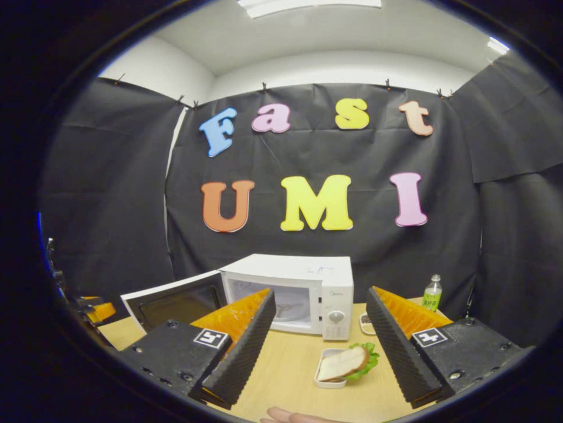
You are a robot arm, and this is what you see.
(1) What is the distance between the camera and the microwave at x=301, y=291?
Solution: 0.582 m
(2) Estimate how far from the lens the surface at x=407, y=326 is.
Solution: 0.067 m
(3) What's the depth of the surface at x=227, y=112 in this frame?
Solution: 1.030 m
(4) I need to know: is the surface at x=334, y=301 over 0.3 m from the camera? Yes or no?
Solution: yes
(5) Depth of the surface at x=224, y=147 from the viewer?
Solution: 1.012 m
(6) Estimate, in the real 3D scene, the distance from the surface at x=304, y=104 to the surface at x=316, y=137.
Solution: 0.290 m
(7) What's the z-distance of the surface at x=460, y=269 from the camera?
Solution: 0.598 m
